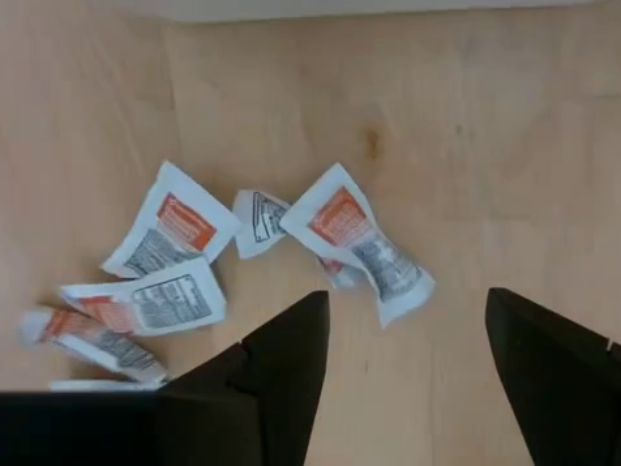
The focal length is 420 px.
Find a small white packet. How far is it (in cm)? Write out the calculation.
Position in the image: (330, 219)
Endpoints: (306, 191), (420, 305)
Apparent size = √((420 - 306)² + (305 - 191)²) = 161 px
Physical size ≈ 6.2 cm
Depth = focal length × physical size / apparent size = 420 × 6.2 / 161 = 16.2 cm
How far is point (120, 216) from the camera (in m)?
0.166
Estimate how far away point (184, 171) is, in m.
0.161
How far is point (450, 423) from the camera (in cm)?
19.8
